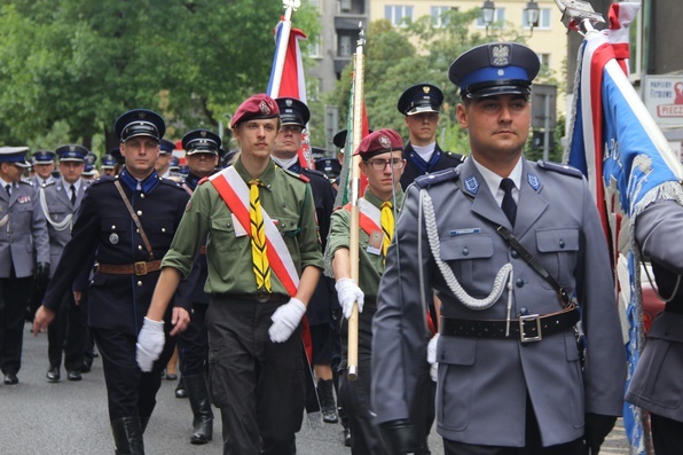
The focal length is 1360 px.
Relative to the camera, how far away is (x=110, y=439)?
999 centimetres

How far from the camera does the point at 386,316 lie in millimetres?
4571

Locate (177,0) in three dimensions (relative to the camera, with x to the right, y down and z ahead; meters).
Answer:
(-3.92, -5.41, 32.51)

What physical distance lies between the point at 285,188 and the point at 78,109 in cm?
2683

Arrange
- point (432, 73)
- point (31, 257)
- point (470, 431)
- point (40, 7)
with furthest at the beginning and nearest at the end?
1. point (432, 73)
2. point (40, 7)
3. point (31, 257)
4. point (470, 431)

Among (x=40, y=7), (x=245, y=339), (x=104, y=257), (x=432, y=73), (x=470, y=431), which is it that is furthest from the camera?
(x=432, y=73)

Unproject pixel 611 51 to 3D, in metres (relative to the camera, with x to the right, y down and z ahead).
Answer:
(1.11, -0.72, 5.56)

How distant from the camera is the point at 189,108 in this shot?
37.0 m

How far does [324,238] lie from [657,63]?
671 inches

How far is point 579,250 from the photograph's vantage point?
180 inches

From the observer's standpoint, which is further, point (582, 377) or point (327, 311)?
point (327, 311)

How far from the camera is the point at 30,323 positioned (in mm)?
20934

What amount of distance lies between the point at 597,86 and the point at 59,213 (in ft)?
33.7

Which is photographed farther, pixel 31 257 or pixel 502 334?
pixel 31 257

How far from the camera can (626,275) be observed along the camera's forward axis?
17.9 feet

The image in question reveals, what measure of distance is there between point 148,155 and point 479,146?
415 cm

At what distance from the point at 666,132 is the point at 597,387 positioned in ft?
52.4

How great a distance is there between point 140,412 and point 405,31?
5477 centimetres

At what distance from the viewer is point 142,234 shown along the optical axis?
27.2 ft

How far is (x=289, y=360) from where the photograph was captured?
22.8 ft

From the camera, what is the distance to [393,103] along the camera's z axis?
57712mm

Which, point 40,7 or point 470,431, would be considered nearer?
point 470,431

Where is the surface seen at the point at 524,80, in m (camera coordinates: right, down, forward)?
(0.62, -0.50, 4.58)
